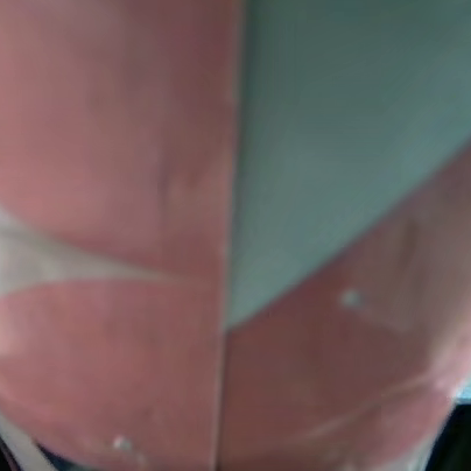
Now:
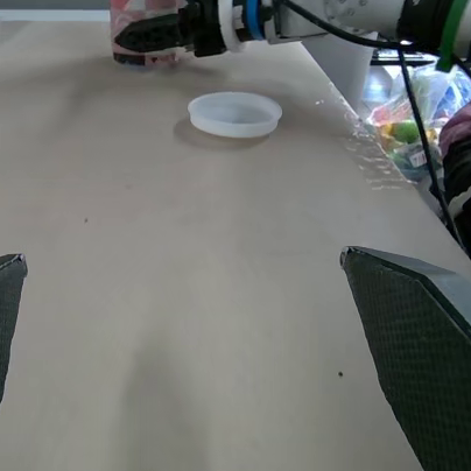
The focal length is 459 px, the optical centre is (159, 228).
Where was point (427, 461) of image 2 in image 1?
on the gripper
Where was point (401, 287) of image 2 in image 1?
on the gripper
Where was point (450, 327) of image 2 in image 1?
on the gripper
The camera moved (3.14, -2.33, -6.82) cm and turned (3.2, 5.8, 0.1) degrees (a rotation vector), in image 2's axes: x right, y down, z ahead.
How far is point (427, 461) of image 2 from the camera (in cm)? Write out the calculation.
In image 1: it moves with the camera, so can't triangulate
Depth ≈ 7.2 cm
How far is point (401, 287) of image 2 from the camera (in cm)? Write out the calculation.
In image 1: it moves with the camera, so can't triangulate
Depth ≈ 8.0 cm
